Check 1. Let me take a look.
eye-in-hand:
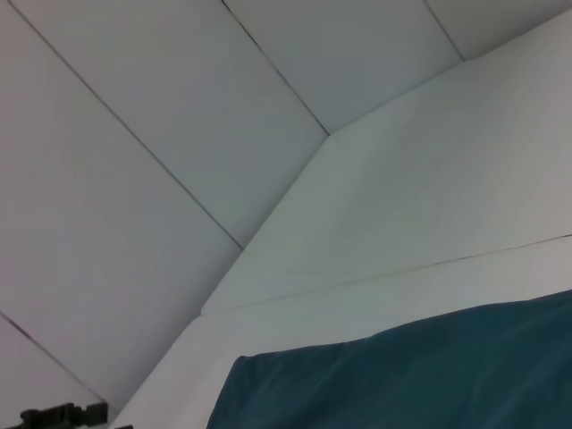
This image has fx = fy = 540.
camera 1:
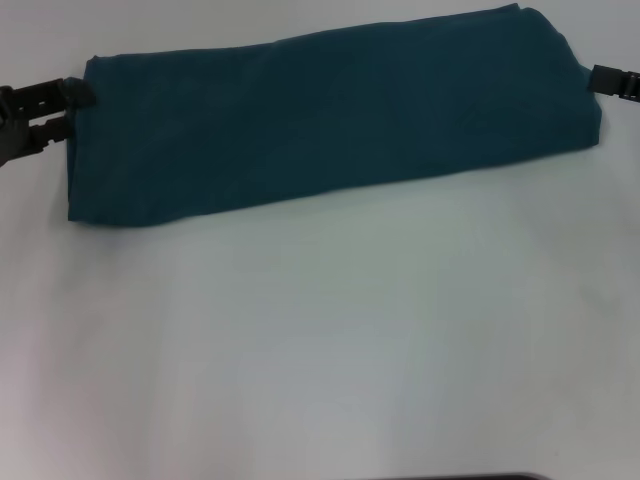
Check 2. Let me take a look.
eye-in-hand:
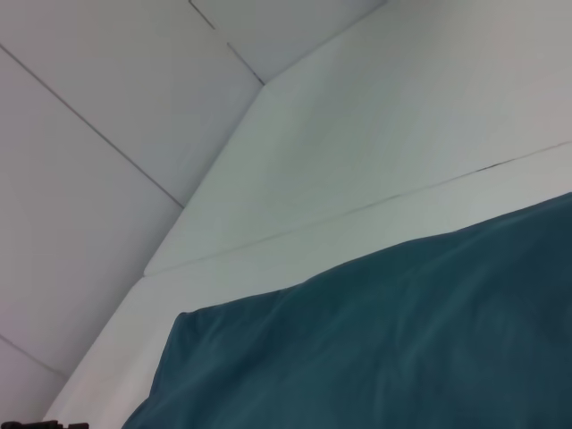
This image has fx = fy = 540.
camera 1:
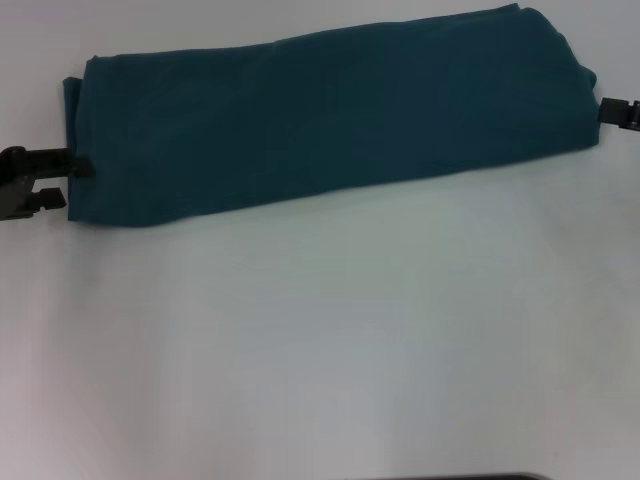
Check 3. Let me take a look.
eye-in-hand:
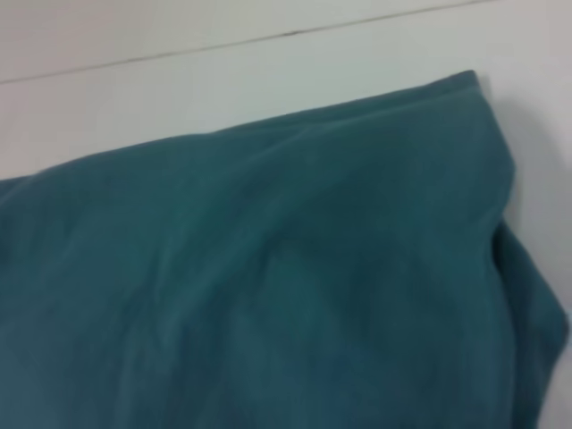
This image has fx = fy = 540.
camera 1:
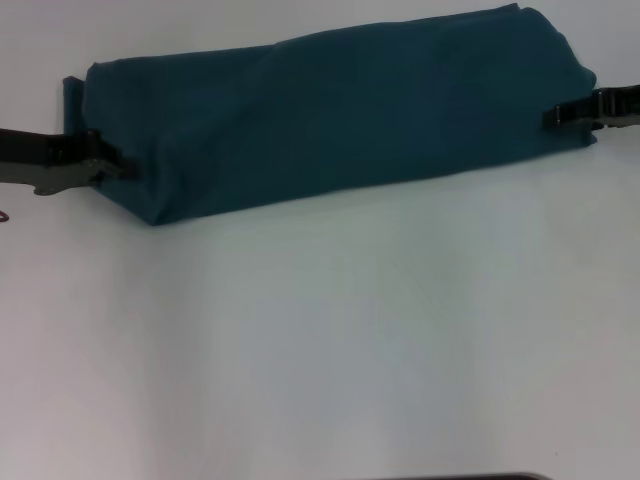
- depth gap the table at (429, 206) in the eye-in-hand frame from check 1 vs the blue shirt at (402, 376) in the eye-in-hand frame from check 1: 22.8 cm
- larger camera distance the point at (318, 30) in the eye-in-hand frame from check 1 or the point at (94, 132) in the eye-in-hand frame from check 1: The point at (318, 30) in the eye-in-hand frame from check 1
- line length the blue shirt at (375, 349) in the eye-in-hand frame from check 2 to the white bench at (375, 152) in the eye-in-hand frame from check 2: 32.2 cm
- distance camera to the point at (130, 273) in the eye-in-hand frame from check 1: 103.2 cm
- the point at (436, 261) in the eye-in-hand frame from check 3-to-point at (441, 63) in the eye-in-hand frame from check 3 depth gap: 7.2 cm
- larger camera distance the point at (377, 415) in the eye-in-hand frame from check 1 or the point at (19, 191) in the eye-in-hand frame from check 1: The point at (19, 191) in the eye-in-hand frame from check 1
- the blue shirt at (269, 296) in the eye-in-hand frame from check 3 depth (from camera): 25.5 cm
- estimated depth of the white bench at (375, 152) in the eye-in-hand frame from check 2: 67.2 cm
